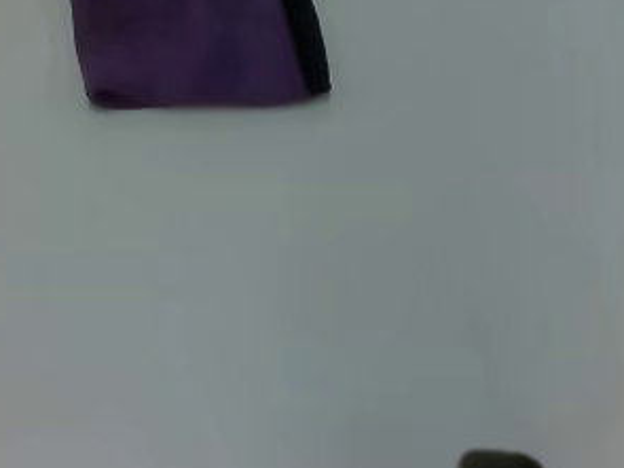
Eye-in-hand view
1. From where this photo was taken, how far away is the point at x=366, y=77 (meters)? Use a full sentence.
From where the picture was taken, the point at x=366, y=77 is about 0.589 m away.
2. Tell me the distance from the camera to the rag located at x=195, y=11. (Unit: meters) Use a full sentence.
The camera's distance to the rag located at x=195, y=11 comes out to 0.590 m.
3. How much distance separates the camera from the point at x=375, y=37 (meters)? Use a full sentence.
Judging by eye, the point at x=375, y=37 is 0.601 m from the camera.
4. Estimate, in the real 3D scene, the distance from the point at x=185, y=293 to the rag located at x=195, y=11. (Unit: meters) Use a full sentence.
The 3D distance between the point at x=185, y=293 and the rag located at x=195, y=11 comes to 0.142 m.
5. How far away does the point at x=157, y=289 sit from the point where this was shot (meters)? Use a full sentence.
The point at x=157, y=289 appears at a camera distance of 0.530 m.
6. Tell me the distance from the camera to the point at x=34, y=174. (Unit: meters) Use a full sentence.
The estimated depth of the point at x=34, y=174 from the camera is 0.555 m.
